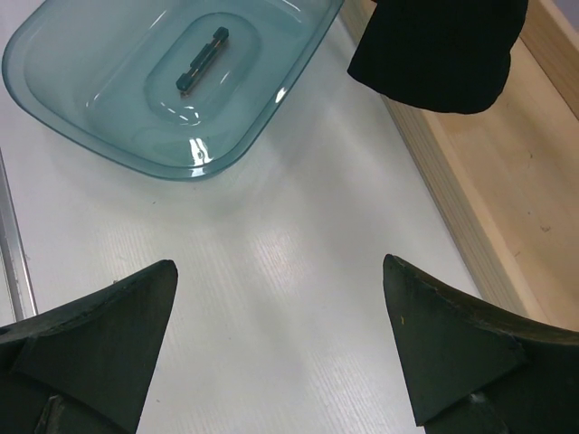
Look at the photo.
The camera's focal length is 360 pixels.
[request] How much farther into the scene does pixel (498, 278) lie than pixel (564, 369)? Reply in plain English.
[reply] Depth difference is 11 in.
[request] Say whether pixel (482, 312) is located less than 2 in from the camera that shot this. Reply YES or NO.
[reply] NO
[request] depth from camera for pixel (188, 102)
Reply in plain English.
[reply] Maybe 17 in.
